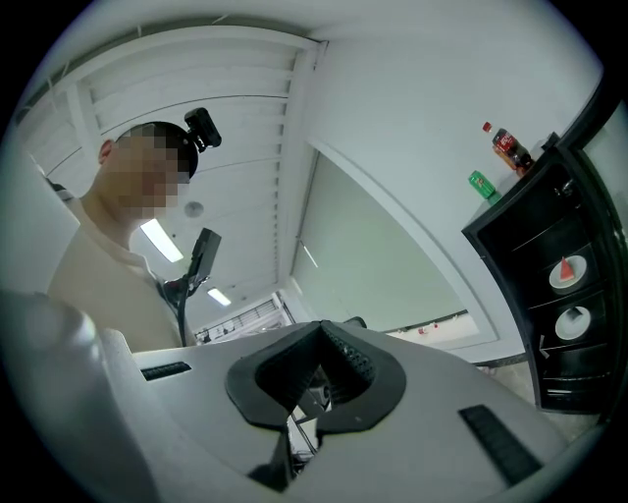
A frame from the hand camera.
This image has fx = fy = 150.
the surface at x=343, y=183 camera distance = 1.45 meters
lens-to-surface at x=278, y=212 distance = 2.40 meters
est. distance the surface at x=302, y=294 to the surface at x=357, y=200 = 2.98 meters
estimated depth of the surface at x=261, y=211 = 2.25 meters
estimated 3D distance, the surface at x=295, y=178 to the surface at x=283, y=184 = 0.23 meters
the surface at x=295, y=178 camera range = 1.78 meters
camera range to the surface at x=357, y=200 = 1.39 meters
